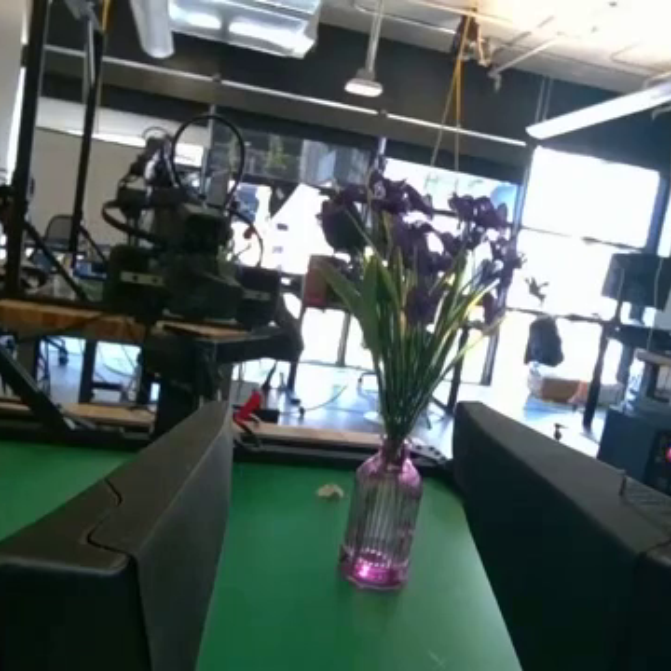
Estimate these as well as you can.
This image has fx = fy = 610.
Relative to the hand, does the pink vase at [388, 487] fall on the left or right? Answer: Right
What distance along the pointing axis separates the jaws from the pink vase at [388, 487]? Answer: Approx. 327 mm
